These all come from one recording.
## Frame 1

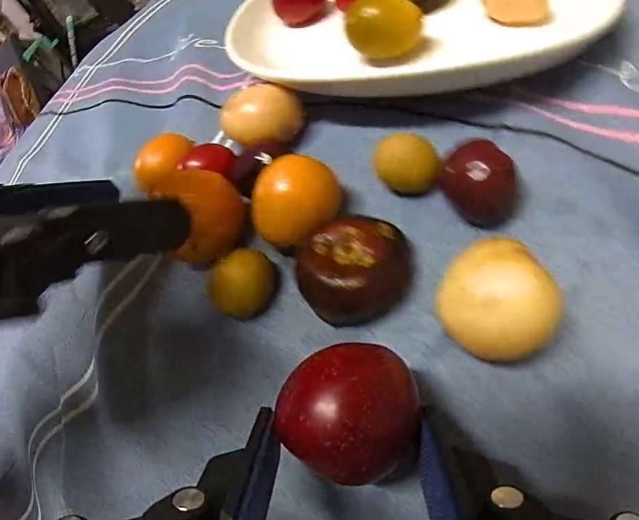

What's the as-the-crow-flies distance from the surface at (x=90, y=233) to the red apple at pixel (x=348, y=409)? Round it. approx. 0.08 m
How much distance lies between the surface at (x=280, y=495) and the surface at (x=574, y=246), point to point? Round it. approx. 0.14 m
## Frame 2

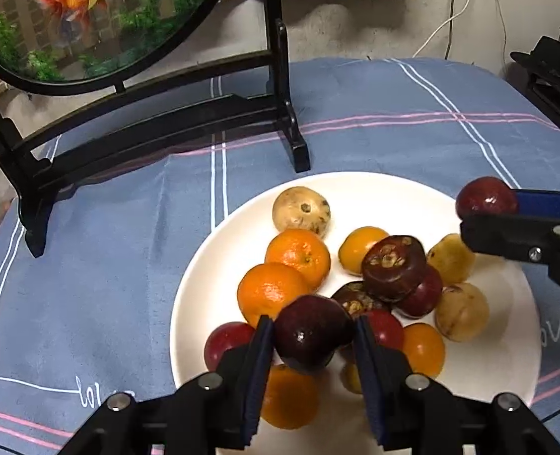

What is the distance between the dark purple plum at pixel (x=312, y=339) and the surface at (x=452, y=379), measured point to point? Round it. approx. 0.13 m
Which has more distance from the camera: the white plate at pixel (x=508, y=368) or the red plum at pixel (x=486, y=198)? the white plate
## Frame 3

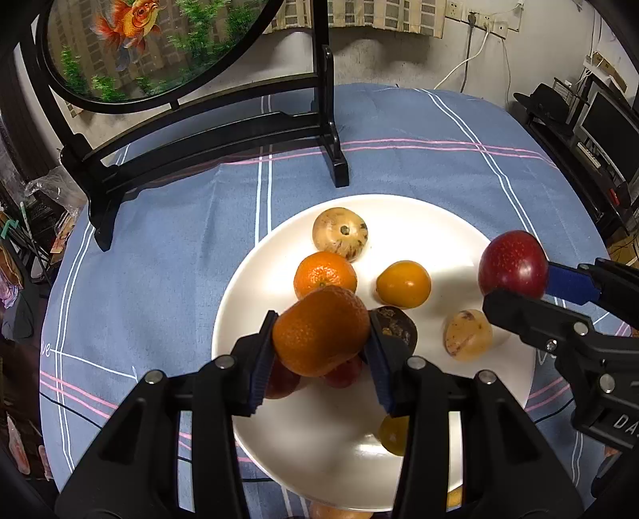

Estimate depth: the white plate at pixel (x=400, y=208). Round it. approx. 0.21 m
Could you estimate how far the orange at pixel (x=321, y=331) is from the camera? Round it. approx. 0.09 m
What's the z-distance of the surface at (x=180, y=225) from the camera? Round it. approx. 0.25 m
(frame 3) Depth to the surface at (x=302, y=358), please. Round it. approx. 0.09 m
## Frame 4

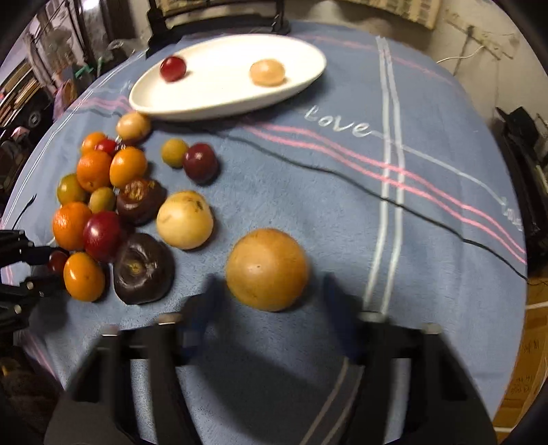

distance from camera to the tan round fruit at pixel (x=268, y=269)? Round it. approx. 0.10 m
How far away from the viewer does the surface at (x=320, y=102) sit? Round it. approx. 0.19 m
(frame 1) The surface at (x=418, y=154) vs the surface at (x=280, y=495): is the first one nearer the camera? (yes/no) no
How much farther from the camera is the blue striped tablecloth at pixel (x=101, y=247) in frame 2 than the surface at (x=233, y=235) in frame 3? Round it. 0.04 m
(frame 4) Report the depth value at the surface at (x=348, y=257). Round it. approx. 0.12 m
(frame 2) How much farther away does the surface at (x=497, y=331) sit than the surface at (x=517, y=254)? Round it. approx. 0.09 m
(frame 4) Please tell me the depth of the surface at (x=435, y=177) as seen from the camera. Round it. approx. 0.14 m
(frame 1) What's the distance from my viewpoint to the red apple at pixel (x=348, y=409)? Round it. approx. 0.10 m
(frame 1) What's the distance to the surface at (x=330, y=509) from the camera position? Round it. approx. 0.12 m
